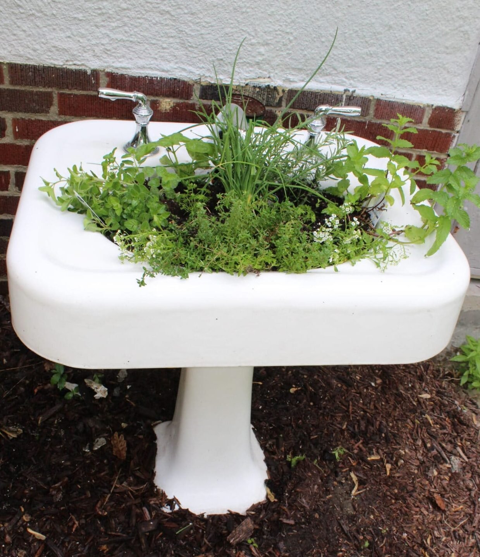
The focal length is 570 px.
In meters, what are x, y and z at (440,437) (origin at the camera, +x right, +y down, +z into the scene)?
(0.56, 0.45, 1.59)

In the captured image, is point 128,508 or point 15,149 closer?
point 128,508

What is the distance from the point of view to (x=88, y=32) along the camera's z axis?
1342mm

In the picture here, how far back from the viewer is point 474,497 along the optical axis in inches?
57.4

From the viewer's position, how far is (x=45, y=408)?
58.3 inches

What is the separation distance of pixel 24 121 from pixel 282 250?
0.96 m

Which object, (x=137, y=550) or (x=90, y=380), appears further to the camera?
(x=90, y=380)

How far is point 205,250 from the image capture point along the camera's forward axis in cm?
83

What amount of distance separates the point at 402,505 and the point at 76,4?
4.62 feet

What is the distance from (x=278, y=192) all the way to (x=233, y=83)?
490 mm

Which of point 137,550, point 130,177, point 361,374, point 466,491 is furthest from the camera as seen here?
point 361,374

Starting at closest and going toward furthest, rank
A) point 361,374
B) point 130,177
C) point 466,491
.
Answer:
point 130,177, point 466,491, point 361,374

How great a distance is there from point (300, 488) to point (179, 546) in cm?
32

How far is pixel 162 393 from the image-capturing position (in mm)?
1557

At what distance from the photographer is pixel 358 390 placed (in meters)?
1.67

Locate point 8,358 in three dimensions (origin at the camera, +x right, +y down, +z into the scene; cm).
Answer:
(-66, 23, 163)

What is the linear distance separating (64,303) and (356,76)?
3.47 ft

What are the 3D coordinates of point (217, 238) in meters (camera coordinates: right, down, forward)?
(-0.03, -0.06, 0.85)

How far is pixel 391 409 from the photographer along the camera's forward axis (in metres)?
1.64

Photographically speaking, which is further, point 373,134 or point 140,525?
point 373,134

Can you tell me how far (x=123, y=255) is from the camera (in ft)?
2.68

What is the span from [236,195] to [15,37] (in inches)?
30.2

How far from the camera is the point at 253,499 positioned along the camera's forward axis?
1.31 metres
